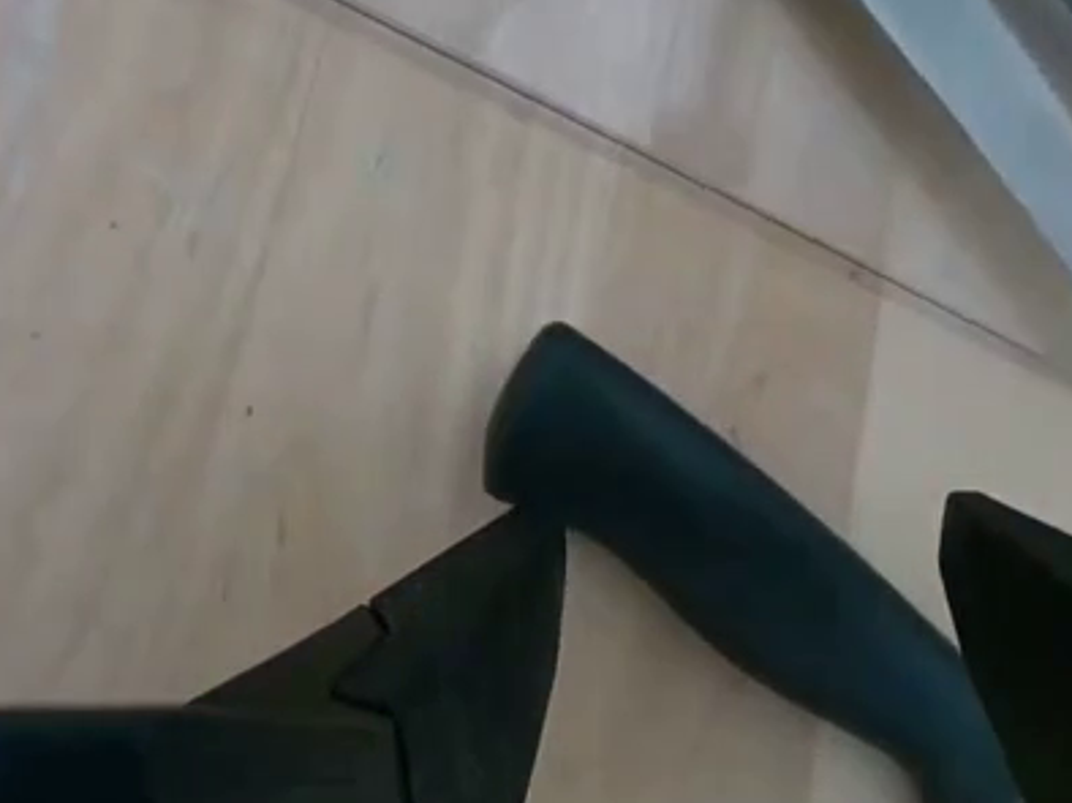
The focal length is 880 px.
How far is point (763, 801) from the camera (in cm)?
14.1
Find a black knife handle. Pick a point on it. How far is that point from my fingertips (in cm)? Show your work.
Where the fingertips would meet: at (749, 526), depth ~ 10.9 cm
Black knife handle: at (602, 455), depth ~ 12.7 cm
Ahead = object depth - fingertip depth = 12.7 - 10.9 = 1.8 cm
Right of the fingertips ~ -2.0 cm
Down from the fingertips ~ -0.7 cm
Straight-line distance = sqrt(ahead**2 + right**2 + down**2) = sqrt(1.8**2 + (-2.0)**2 + (-0.7)**2) = 2.8 cm
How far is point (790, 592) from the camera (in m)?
0.133
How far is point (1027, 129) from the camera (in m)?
0.171
